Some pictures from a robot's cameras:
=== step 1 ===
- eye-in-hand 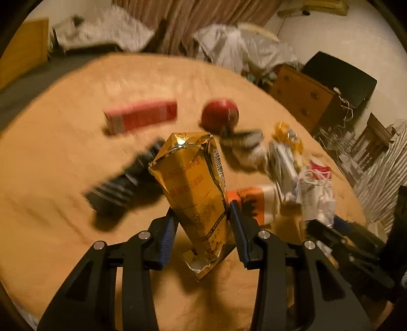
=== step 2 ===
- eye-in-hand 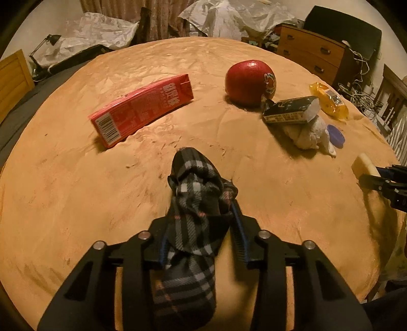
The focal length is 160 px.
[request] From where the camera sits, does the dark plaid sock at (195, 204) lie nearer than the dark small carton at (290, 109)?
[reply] Yes.
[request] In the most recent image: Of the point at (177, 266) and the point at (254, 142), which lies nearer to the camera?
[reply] point at (177, 266)
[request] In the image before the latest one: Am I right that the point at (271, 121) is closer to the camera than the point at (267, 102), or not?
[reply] Yes.
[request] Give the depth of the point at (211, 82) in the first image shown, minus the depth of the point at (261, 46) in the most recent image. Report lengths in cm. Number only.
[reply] -69.9
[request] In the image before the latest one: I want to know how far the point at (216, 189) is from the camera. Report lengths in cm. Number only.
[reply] 10.5
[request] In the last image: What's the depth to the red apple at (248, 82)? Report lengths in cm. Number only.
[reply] 16.4
